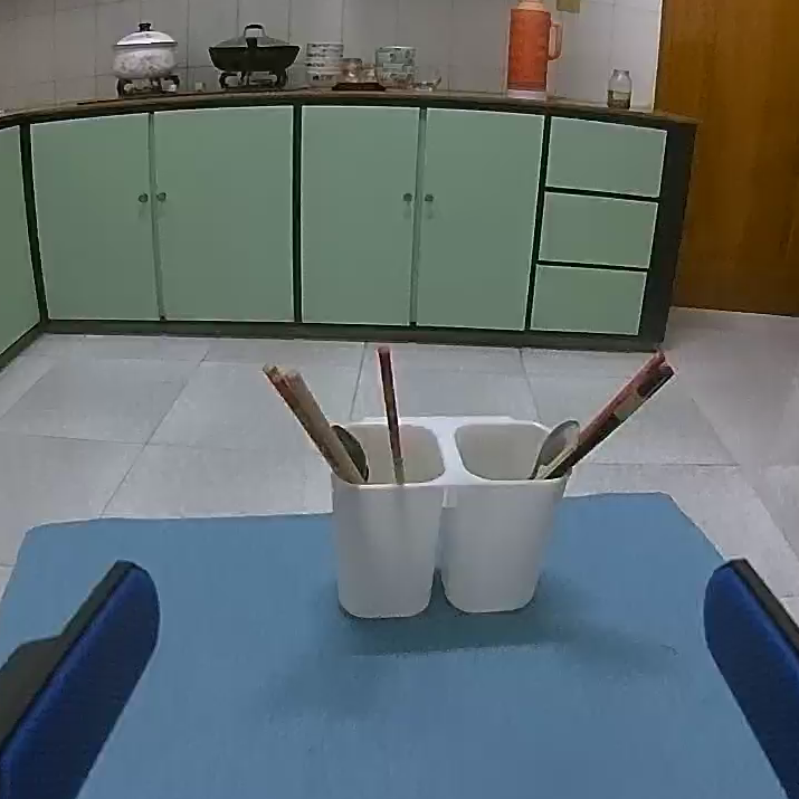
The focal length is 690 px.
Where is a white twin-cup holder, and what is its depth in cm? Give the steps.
Location: (468, 511)
Edge pixels: (333, 520), (553, 512)
Span in pixels = √((553 - 333)² + (520 - 512)²) = 220 px
Real span ≈ 14.0 cm
Depth = focal length · real span / span in pixels = 690 · 14.0 / 220 = 43.9 cm
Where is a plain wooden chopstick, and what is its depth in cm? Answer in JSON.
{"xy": [288, 380], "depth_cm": 33.9}
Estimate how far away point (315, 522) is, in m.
0.557
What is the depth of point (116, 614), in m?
0.097
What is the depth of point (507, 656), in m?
0.436
